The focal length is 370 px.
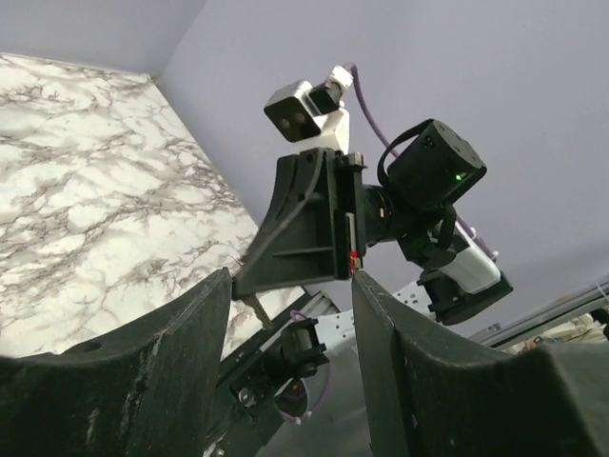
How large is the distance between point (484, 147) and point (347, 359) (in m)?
0.558

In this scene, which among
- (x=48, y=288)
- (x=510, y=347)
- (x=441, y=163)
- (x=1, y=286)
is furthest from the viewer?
(x=510, y=347)

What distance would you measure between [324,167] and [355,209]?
0.040 meters

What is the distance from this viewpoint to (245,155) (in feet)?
3.203

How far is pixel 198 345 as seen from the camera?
103 millimetres

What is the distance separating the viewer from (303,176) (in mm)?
276

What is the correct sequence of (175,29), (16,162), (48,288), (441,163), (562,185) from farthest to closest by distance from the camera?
1. (175,29)
2. (562,185)
3. (16,162)
4. (48,288)
5. (441,163)

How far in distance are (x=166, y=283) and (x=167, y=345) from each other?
0.623m

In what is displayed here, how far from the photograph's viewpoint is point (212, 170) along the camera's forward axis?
0.949 metres

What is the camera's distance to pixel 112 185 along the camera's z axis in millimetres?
699

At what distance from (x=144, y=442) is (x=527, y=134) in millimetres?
787

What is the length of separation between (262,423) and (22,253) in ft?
1.485

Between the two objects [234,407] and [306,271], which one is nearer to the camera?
[306,271]

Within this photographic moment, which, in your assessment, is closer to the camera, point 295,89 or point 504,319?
point 295,89

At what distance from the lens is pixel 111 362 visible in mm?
61

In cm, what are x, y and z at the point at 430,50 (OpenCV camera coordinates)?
(24.2, -35.7, 72.5)

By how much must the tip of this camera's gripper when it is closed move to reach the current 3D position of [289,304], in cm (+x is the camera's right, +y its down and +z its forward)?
(-3.4, 14.6, 71.4)

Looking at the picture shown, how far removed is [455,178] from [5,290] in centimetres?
55.7

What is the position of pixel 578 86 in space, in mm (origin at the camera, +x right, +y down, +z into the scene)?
(467, -253, 635)

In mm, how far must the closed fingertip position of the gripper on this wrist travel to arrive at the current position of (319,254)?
131

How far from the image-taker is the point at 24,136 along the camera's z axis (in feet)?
2.054

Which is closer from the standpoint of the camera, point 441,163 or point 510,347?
point 441,163

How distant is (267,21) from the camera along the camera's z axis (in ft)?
2.833

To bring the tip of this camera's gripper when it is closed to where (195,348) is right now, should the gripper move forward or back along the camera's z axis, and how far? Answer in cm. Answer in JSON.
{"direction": "back", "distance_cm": 4.8}

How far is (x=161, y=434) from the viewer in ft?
0.257

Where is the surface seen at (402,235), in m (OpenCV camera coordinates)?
(0.095, 0.003, 0.369)

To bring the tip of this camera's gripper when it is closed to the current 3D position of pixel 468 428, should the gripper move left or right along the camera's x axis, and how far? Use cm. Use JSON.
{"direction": "right", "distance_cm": 2.8}
